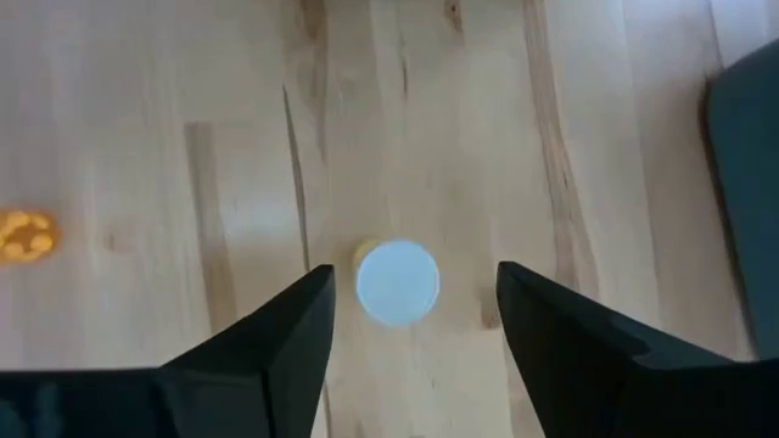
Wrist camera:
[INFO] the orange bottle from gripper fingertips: 6.2 inches
